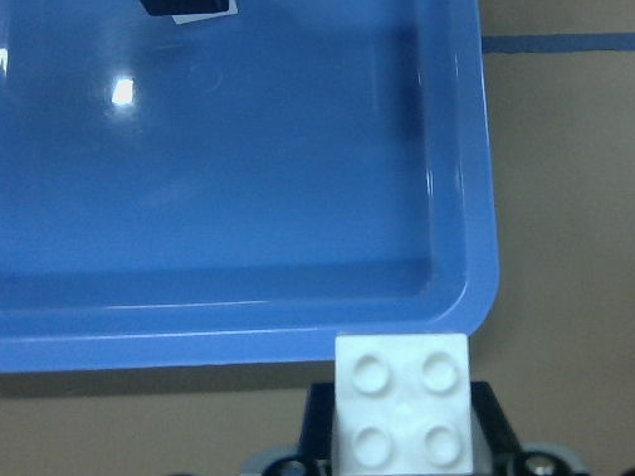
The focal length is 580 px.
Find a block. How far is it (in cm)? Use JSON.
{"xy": [401, 384], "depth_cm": 14.0}
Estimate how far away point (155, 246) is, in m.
0.281
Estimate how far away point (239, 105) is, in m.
0.293
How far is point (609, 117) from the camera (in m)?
0.296
